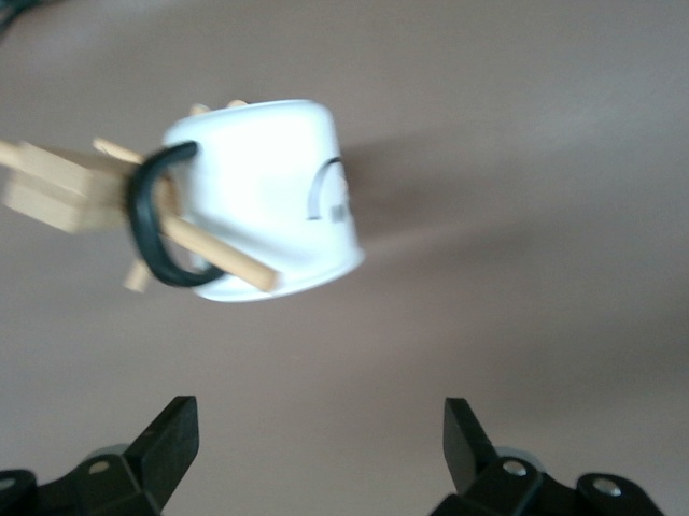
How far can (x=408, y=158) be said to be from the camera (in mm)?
479

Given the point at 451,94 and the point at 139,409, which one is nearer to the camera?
the point at 451,94

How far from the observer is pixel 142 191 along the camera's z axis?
0.181 metres

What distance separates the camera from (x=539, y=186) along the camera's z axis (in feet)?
1.582

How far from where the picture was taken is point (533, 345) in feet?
1.672

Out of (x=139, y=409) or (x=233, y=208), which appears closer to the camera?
(x=233, y=208)

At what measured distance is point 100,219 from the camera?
0.564 ft

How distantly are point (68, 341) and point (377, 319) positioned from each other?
38.3 cm

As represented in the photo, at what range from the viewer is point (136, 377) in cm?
51.9

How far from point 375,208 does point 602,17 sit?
0.324 m

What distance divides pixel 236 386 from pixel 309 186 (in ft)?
1.249

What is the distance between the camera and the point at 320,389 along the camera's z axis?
1.705 ft

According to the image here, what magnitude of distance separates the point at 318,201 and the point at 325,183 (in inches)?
0.46

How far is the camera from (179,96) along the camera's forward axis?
1.541 ft

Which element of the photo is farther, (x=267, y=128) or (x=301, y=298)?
(x=301, y=298)

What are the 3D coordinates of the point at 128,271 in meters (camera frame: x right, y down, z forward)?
(-0.264, 0.011, 0.500)

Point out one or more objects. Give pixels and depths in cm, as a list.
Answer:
- peg (220, 253): 16.9 cm
- cup (266, 194): 20.7 cm

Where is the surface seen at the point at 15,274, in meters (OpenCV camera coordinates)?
(-0.402, 0.015, 0.501)
